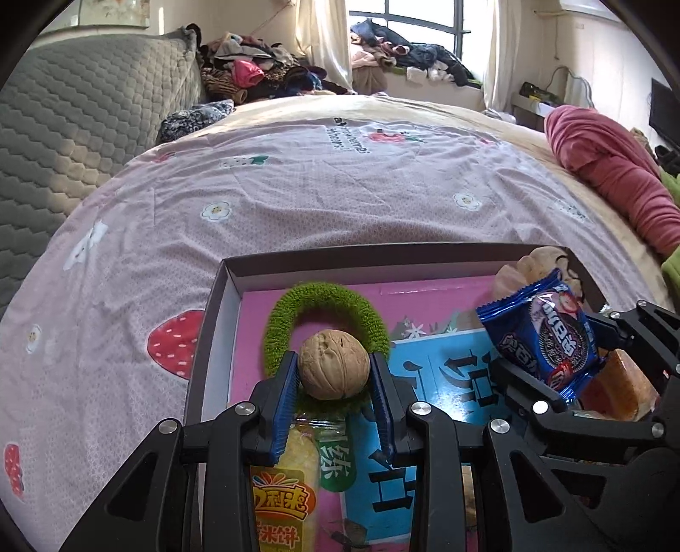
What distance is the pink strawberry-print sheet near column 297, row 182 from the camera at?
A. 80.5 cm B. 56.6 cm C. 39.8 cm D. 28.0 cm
D
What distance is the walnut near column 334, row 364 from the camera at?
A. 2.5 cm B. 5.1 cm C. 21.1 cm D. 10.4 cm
D
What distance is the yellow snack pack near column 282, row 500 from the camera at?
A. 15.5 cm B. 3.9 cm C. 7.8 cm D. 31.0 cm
C
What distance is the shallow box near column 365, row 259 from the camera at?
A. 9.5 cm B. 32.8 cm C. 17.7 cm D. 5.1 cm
C
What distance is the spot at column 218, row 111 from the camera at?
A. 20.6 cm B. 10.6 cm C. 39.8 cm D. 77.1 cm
D
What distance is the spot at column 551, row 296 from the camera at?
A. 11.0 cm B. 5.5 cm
A
